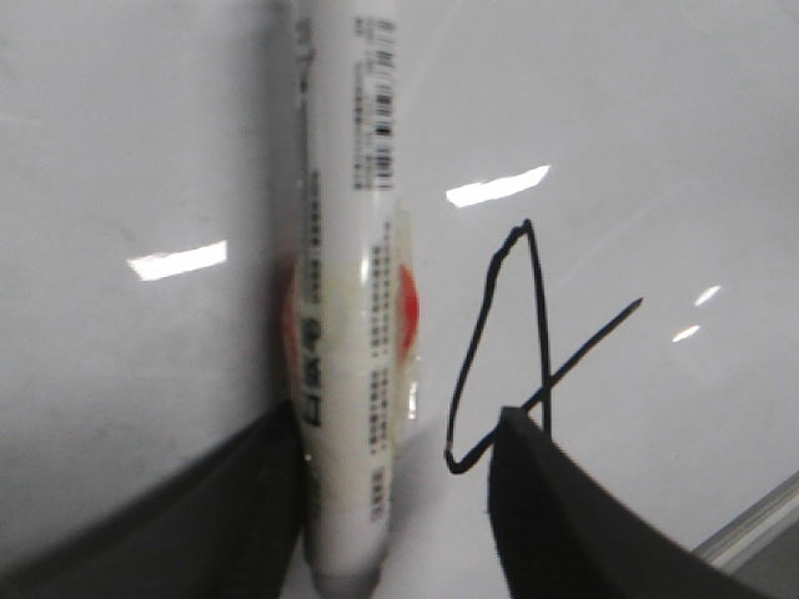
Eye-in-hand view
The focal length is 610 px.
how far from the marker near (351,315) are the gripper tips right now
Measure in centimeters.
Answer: 3.9
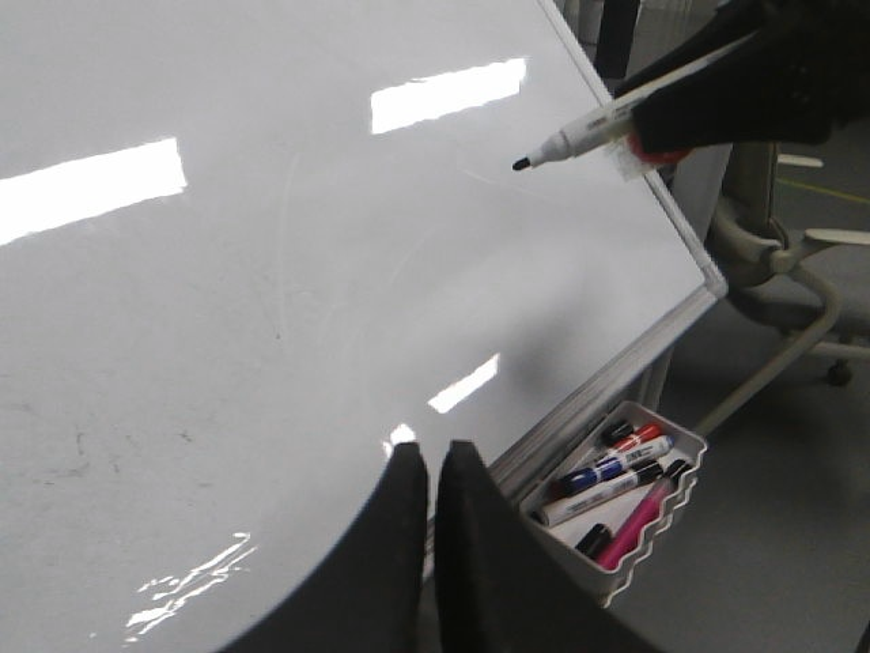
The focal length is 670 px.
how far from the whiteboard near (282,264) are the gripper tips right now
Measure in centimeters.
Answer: 21.5
